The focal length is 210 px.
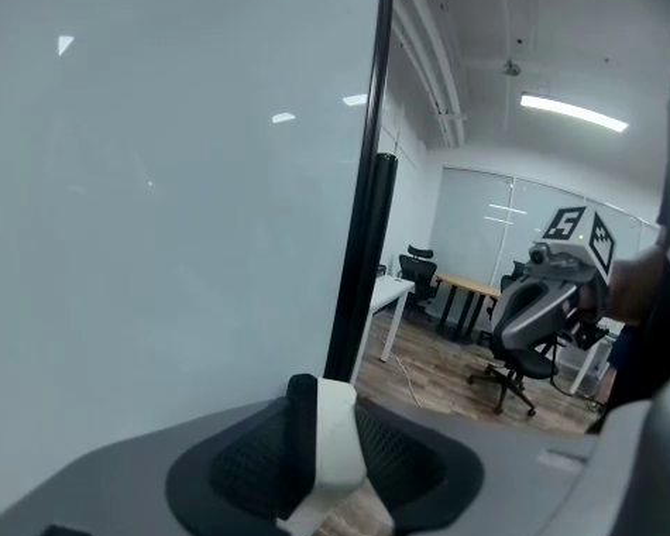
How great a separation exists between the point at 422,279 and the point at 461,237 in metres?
1.046

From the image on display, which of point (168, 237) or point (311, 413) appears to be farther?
point (311, 413)

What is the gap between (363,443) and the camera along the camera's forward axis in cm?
8.0

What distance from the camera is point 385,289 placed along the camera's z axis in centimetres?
140.6

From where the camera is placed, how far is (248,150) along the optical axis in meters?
0.078

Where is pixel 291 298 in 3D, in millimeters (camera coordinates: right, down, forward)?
(-25, 17, 120)

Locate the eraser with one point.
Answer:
(339,436)

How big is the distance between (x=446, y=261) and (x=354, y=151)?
3549 millimetres

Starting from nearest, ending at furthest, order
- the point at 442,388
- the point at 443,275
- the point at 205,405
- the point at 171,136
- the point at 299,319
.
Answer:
the point at 171,136 < the point at 205,405 < the point at 299,319 < the point at 442,388 < the point at 443,275

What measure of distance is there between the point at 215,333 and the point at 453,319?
3476 millimetres

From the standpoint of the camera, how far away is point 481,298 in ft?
8.639

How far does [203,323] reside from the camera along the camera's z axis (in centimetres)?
7.6

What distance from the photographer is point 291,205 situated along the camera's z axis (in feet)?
0.342

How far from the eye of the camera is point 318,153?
0.365 ft

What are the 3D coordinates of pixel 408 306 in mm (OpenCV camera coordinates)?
(1135, 579, 3177)

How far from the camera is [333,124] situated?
116 millimetres

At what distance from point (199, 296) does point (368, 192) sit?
0.137 m

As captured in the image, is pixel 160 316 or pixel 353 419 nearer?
pixel 160 316
